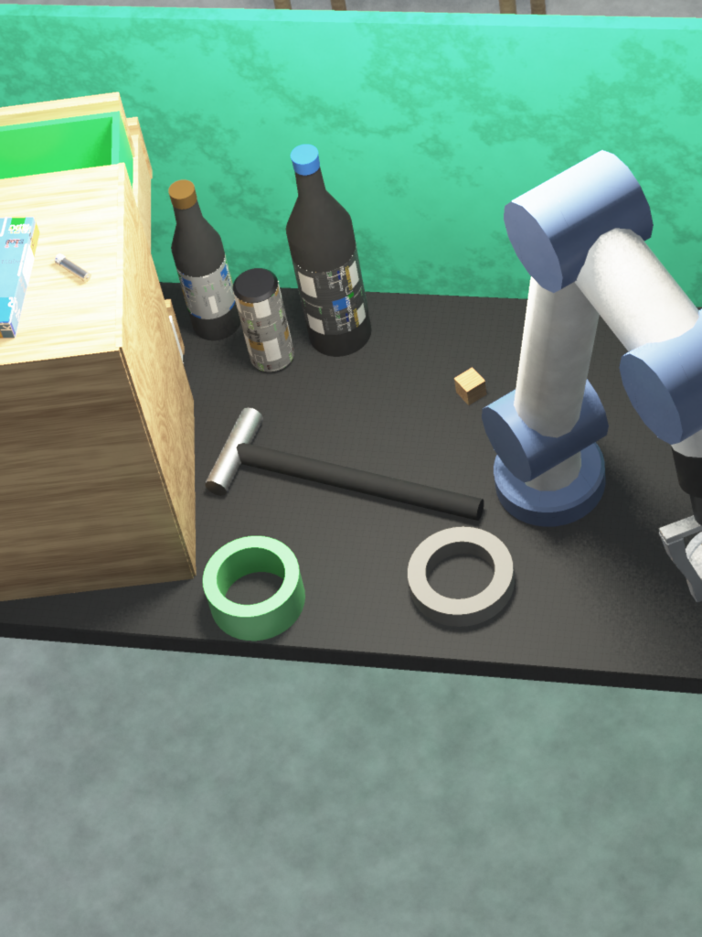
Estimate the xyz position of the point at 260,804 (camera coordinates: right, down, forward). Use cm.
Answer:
(-13.4, 49.4, 327.4)

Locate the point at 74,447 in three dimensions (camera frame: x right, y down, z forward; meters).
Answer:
(-0.284, -0.021, 2.289)

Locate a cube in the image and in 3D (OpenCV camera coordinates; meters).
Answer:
(470, 386), at (0.138, -0.094, 2.568)

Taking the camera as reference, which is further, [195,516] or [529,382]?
[195,516]

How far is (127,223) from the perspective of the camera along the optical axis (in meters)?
2.299

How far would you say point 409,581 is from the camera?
2418 mm

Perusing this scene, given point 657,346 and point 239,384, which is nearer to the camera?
point 657,346

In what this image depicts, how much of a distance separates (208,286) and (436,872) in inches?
39.59

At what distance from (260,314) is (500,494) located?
352mm

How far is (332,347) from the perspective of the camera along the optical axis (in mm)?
2641

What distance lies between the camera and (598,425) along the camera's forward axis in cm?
238.9

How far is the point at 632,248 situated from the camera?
2.012 meters

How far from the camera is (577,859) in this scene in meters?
3.156

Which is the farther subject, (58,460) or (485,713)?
(485,713)

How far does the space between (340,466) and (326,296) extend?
200mm

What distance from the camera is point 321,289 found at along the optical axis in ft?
8.397

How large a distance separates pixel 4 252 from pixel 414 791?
130.7 cm

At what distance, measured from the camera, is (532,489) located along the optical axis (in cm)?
245.8
